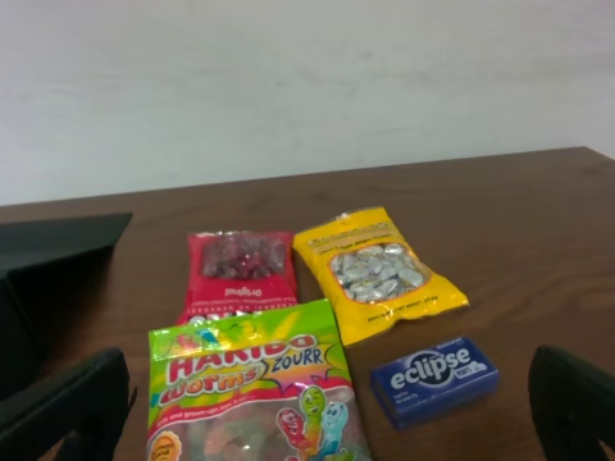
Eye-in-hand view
Q1. Estimate the true distance between the point at (397, 357) and the point at (258, 325).
A1. That's roughly 109 mm.

Q2. Estimate the true distance between the point at (324, 260) and the point at (365, 49).
A2. That's roughly 322 mm.

Q3. Estimate the true distance between the point at (477, 301) and the point at (365, 325).
A3. That's roughly 112 mm.

Q4. Can you tell if the point at (324, 260) is closer to the camera than the point at (365, 325)?
A4. no

Q5. Checking: how far is the point at (458, 319) from my camera right now?
A5. That's 344 mm.

Q6. Could you check which is nearer to the camera, the point at (477, 301) or the point at (365, 49)?
A6. Should be the point at (477, 301).

Q7. What distance separates the point at (397, 357) from the camera?
A7. Its depth is about 313 mm.

Q8. What is the depth value of the point at (258, 325)?
A8. Looks like 322 mm.

